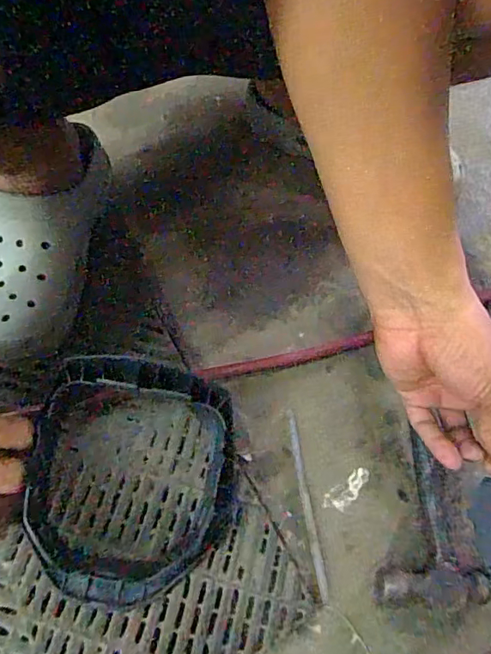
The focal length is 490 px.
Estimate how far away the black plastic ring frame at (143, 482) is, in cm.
42.6
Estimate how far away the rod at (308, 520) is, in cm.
43.9
